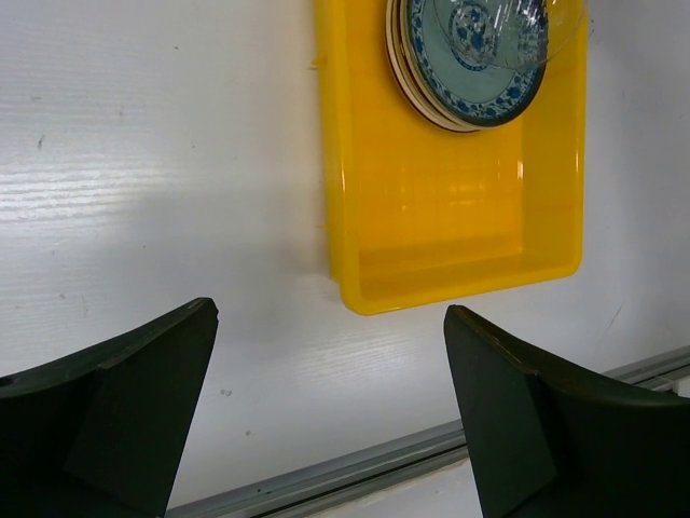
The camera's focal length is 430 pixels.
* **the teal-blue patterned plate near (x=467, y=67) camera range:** 34.3 centimeters
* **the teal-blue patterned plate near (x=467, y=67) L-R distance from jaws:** 10.4 centimeters to the right
